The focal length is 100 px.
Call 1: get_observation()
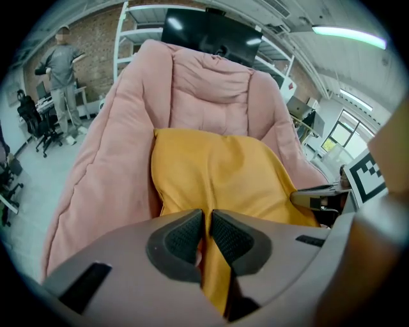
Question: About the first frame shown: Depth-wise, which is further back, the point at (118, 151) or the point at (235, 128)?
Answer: The point at (235, 128).

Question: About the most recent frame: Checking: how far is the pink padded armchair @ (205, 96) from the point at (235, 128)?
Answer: 18.1 centimeters.

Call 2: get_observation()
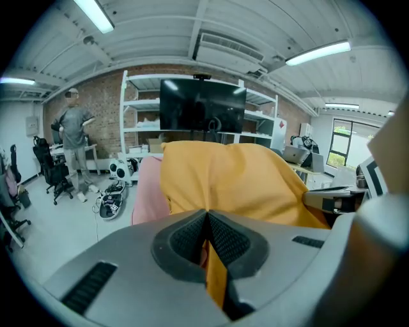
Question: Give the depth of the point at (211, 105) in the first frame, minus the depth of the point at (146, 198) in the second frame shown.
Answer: 7.6 centimeters.

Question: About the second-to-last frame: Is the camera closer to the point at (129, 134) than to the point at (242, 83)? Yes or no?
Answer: Yes.

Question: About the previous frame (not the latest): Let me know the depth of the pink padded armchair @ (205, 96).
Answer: 34.2 centimeters.

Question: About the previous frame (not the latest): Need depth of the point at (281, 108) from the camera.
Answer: 31.3 centimeters.

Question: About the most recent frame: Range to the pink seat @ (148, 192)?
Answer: 30.0 centimeters.

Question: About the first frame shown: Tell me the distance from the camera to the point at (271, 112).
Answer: 33.2 centimeters.

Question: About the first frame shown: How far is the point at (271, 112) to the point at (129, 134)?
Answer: 48.1 centimeters.

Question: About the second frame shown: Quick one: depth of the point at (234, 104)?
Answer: 122.4 centimeters.

